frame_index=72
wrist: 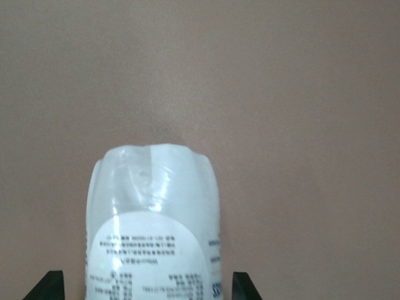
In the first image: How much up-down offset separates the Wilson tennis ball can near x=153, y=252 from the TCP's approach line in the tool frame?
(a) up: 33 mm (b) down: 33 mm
a

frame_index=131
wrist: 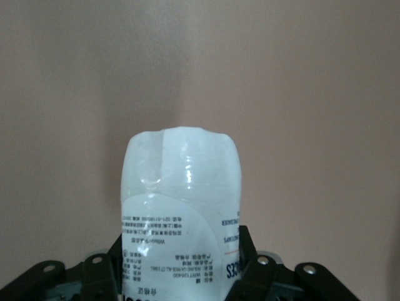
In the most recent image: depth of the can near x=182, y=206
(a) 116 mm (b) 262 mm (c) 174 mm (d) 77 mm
a

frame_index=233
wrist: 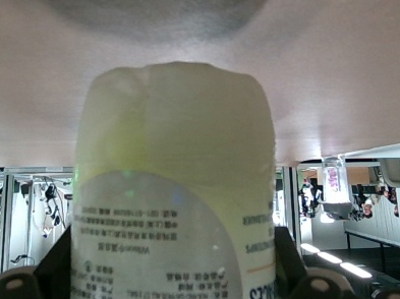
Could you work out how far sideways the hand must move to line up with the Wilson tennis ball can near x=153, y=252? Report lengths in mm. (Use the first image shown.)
right: 4 mm

